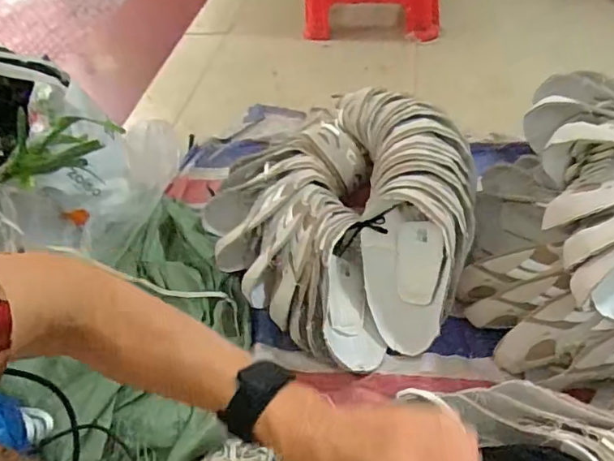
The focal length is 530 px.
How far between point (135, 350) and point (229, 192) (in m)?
0.601

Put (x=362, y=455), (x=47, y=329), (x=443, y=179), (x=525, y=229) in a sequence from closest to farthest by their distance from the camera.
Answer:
(x=362, y=455), (x=47, y=329), (x=443, y=179), (x=525, y=229)

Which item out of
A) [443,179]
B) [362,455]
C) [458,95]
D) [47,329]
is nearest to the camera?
[362,455]

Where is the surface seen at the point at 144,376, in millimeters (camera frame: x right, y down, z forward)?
(-107, 97, 359)

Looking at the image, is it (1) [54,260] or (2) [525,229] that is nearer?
(1) [54,260]

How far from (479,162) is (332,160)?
0.340 metres

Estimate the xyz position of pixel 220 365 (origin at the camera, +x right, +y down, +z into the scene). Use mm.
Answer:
(-57, 89, 353)

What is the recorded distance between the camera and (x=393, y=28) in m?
1.576

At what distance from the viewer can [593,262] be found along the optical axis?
1.961 ft

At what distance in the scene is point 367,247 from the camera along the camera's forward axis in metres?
0.843

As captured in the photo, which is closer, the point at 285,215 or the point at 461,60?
the point at 285,215

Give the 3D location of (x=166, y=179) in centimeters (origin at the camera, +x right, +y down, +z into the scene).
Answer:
(-27.0, -9.8, 104.5)

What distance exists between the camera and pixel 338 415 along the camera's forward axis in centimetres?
34.5

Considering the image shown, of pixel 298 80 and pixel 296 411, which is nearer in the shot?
pixel 296 411

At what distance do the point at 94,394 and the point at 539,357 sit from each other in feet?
2.108

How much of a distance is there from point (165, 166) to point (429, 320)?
1.908 ft

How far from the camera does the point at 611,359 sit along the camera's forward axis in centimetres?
67.2

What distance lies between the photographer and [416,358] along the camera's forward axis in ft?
2.588

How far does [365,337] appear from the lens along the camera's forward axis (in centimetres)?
82.2

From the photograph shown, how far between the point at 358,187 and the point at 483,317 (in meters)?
0.343

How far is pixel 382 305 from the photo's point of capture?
825mm

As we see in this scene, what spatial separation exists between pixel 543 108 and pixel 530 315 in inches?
11.64

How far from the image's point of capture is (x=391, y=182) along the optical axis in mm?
823
